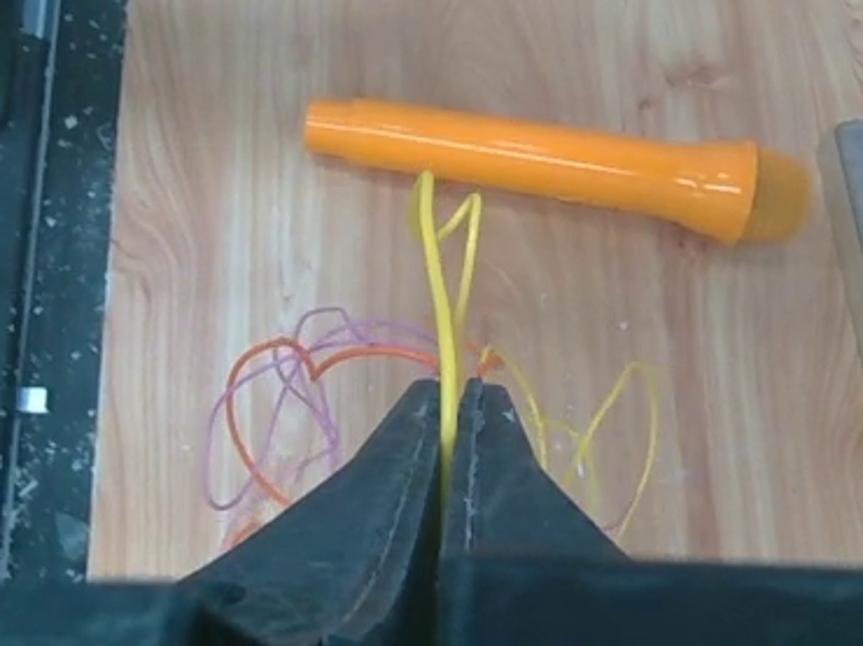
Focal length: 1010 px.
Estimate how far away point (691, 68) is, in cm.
51.5
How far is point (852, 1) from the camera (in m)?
0.537
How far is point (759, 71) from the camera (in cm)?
51.9
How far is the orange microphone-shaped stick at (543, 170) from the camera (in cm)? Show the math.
Physical size ≈ 23.2 cm
Opposite edges: (306, 146), (809, 199)
Apparent size = √((809 − 306)² + (199 − 146)²) = 506 px
Distance = focal length × physical size ÷ apparent size = 1010 × 23.2 ÷ 506 = 46.3 cm
